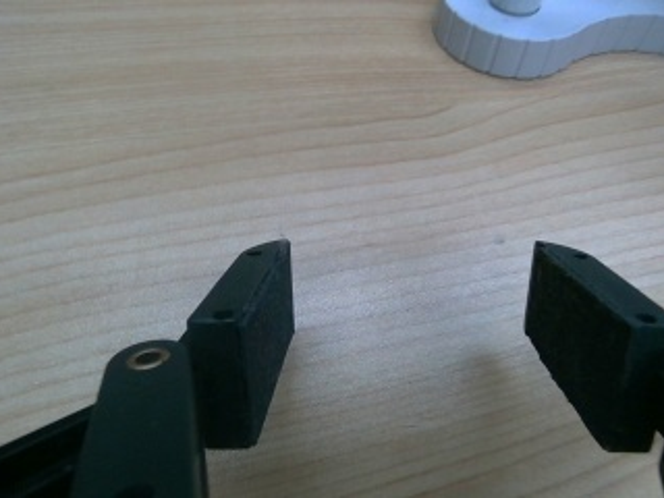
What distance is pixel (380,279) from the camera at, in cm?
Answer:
17.6 centimetres
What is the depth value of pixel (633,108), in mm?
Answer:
236 millimetres
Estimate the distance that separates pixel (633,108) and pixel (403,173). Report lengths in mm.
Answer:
145 millimetres
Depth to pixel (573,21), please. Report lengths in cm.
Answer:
23.3 centimetres
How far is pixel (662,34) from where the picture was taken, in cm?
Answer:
25.0 centimetres
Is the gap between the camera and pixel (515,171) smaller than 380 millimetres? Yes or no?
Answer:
yes
